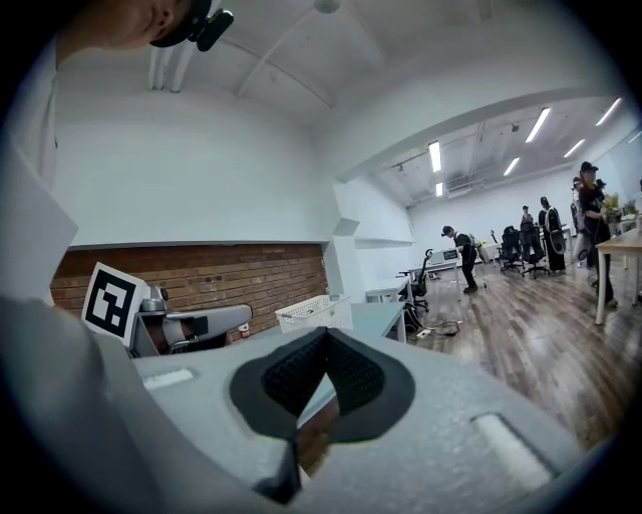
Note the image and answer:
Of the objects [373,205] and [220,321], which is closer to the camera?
[220,321]

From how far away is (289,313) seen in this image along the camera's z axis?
77.4 cm

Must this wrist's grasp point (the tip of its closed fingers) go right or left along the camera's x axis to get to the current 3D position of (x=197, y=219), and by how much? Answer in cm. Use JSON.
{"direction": "left", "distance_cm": 75.8}

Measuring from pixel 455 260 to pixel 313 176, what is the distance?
3.042 meters

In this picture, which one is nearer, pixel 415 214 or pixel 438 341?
pixel 438 341

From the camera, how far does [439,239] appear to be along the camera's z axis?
4.543 m

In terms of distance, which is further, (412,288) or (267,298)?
(412,288)

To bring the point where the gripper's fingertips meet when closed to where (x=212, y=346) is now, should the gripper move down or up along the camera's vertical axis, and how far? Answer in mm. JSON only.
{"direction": "down", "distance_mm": 59}

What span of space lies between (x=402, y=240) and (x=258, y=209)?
3.943 m

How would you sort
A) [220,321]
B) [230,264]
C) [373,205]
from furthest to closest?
[373,205] → [230,264] → [220,321]

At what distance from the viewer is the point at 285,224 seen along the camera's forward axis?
1.243 m

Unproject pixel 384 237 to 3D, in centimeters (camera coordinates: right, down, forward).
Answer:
(119.9, -31.5, 290.4)

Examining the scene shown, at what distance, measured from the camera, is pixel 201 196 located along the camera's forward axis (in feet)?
2.548

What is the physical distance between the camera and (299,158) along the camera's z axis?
5.133 feet

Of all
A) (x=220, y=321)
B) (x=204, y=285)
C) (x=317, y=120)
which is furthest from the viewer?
(x=317, y=120)

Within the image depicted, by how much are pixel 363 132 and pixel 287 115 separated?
1.061 meters

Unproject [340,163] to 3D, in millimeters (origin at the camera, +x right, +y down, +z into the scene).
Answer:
(183, -1033, 1589)

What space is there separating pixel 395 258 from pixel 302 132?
3.376m

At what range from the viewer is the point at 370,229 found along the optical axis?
249.6 centimetres

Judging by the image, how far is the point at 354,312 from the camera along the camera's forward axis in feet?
3.688

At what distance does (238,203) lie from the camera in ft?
3.173

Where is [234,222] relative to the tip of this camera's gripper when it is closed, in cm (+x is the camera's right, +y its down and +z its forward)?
(-59.9, -26.0, 81.6)

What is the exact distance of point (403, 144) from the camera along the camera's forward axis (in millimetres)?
1179

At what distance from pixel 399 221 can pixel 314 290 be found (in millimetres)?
3764

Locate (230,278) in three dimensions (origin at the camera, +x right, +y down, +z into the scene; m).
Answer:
(-0.656, 0.177, 0.952)

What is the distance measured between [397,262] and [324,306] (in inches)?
131.58

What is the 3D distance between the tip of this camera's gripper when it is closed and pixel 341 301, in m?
0.671
